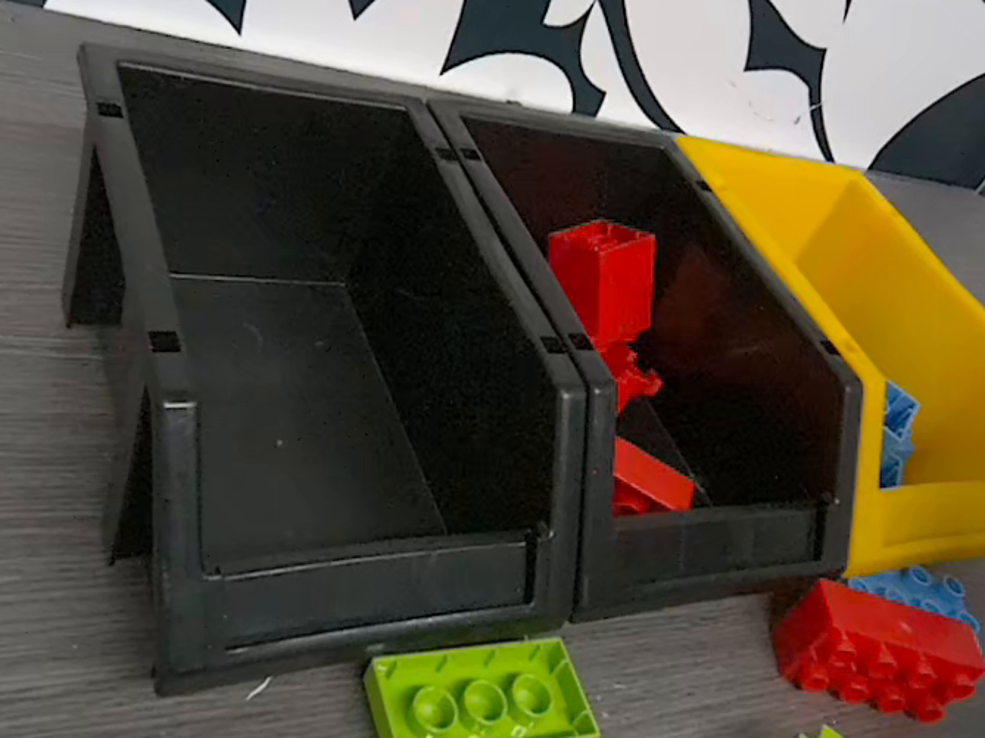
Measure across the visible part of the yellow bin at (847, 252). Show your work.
True size: about 19.2 cm
Opposite edges: (829, 164), (983, 556)
Size in pixels = sqrt((983 - 829)^2 + (556 - 164)^2) = 421 px
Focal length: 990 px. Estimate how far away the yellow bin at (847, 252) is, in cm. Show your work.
Depth = focal length * true size / size in pixels = 990 * 19.2 / 421 = 45.1 cm
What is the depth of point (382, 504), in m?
0.34
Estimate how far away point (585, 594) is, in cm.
29.3
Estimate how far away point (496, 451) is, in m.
0.31
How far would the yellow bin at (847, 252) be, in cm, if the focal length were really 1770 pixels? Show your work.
Depth = focal length * true size / size in pixels = 1770 * 19.2 / 421 = 80.7 cm
